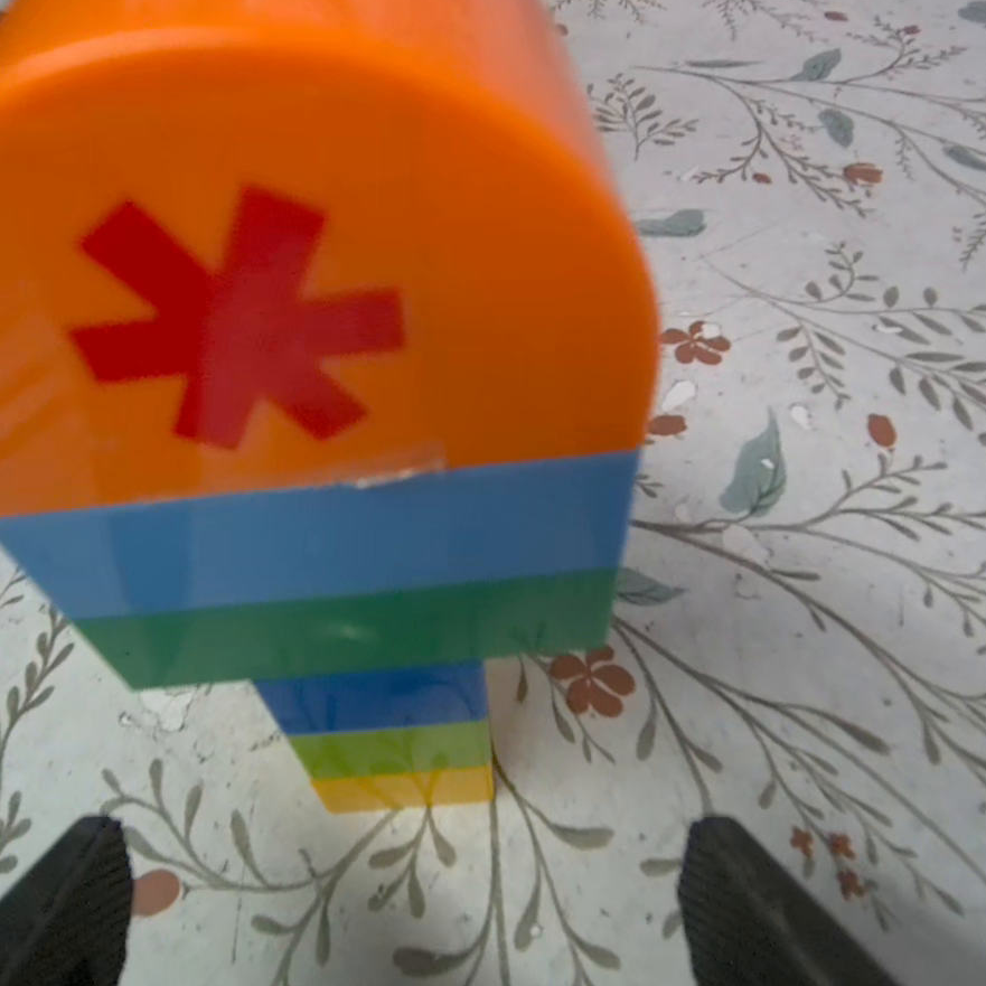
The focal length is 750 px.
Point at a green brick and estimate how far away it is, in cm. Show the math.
Position in the image: (542, 614)
Edges: (103, 657), (611, 608)
Size in pixels = sqrt((611 - 103)**2 + (657 - 608)**2) = 510 px
True size ~ 6.0 cm
Depth = focal length * true size / size in pixels = 750 * 6.0 / 510 = 8.8 cm
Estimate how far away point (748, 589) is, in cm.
16.2
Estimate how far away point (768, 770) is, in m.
0.14
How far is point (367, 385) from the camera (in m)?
0.06
